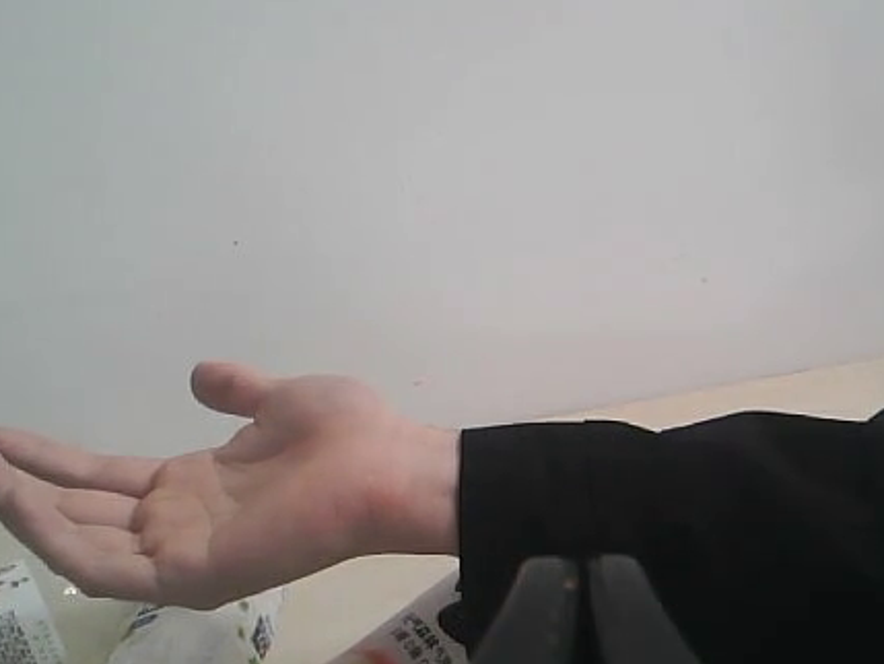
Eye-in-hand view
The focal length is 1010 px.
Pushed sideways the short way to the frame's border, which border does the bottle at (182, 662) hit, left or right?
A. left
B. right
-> A.
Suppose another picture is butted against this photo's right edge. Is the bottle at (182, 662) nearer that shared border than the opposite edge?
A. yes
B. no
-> B.
